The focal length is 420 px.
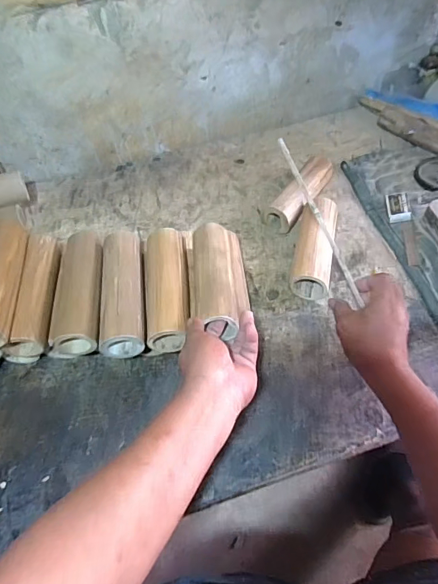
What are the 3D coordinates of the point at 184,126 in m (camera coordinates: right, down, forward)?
(-0.072, -0.347, 0.889)

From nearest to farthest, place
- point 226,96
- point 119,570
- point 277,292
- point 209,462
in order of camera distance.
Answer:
point 119,570 < point 209,462 < point 277,292 < point 226,96

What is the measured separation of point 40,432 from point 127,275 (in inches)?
9.41

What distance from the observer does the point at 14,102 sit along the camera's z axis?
751 mm

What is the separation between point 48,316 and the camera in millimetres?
588

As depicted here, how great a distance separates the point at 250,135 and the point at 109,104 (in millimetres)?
306

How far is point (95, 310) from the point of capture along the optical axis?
1.862 feet

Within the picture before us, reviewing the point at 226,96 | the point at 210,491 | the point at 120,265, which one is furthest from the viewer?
the point at 226,96

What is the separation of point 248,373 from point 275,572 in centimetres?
69.6

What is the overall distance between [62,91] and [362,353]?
26.51 inches

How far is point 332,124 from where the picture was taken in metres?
0.949

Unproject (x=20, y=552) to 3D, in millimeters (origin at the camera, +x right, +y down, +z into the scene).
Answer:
(-144, 189, 308)

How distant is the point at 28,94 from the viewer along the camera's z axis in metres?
0.746

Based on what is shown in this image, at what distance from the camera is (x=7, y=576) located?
0.295 metres

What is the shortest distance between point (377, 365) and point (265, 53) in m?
0.652

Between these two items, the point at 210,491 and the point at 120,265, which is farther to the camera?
the point at 120,265

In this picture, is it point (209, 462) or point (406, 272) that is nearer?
point (209, 462)

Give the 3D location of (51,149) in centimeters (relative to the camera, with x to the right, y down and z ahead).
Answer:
(-33.1, -28.2, 83.7)

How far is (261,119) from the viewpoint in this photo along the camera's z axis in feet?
3.053

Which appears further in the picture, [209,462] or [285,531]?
[285,531]

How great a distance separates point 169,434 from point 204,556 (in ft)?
2.334

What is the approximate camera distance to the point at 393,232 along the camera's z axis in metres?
0.734

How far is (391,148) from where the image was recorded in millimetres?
884
